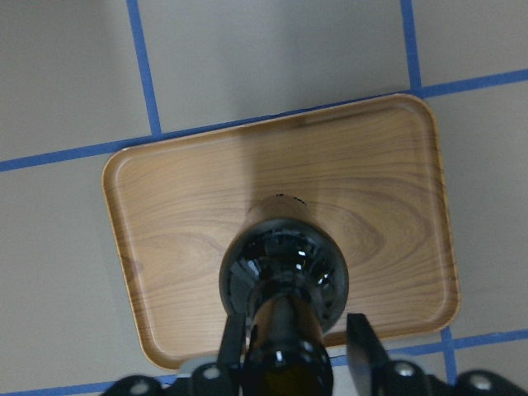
finger-to-tray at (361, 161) gap (millimetres) = 225
